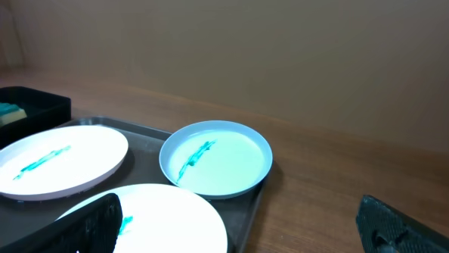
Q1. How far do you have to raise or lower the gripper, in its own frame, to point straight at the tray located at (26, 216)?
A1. Move 0.163 meters down.

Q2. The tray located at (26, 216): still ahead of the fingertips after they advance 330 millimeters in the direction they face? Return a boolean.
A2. false

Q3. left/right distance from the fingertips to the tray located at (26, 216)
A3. It comes to 0.261 meters to the left.

